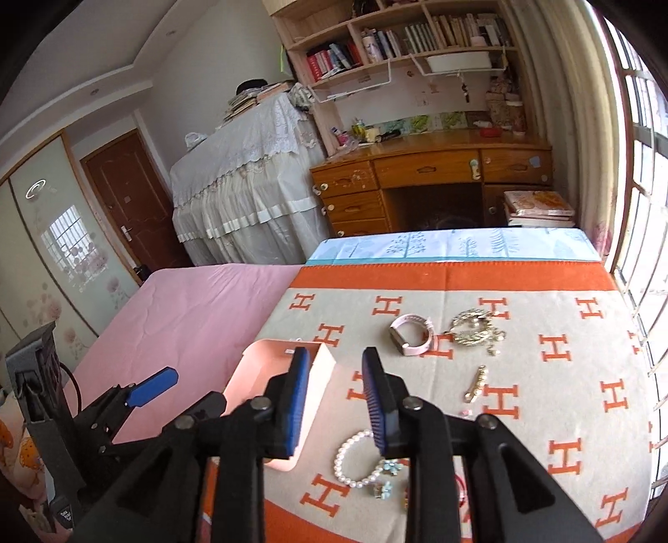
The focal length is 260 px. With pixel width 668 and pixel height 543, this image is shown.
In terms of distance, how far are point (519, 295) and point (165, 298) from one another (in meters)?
1.43

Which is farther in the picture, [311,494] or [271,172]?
[271,172]

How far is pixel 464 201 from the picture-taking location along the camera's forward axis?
1184mm

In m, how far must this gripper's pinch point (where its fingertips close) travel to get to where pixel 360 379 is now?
0.22

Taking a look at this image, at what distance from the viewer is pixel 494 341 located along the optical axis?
28.8cm

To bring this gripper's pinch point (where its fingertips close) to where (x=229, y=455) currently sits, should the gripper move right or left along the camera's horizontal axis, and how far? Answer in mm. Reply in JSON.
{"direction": "left", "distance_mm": 28}

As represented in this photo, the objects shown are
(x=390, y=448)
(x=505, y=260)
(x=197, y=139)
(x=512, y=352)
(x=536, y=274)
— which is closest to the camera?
(x=390, y=448)

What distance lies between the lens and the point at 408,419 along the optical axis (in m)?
0.07

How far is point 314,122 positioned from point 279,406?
1.59m

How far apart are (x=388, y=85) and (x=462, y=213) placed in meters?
0.90

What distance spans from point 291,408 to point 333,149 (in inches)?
62.03

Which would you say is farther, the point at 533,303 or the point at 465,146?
the point at 465,146

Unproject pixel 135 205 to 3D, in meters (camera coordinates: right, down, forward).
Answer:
(-2.446, -1.007, 2.303)

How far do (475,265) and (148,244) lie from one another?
3342mm

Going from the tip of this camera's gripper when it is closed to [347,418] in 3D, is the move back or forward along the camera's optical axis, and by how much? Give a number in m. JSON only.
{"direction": "forward", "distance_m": 0.158}

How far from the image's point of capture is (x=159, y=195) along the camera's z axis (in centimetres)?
256.1

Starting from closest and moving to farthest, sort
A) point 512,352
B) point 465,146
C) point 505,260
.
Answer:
point 512,352 < point 505,260 < point 465,146

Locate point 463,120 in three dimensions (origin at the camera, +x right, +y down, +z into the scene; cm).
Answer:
(74.6, -97.6, 111.6)

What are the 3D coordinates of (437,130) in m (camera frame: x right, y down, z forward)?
(0.608, -0.936, 1.223)

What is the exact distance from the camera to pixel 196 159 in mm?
1635

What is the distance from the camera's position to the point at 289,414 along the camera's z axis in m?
0.07

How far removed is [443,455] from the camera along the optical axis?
0.05 meters

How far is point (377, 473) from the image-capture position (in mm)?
219

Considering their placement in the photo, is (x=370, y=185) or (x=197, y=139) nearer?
(x=370, y=185)

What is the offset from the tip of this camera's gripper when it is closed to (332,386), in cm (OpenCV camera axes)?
(-0.5, 9.8, 20.3)

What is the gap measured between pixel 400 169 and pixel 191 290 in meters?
1.11

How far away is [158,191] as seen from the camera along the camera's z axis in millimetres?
2539
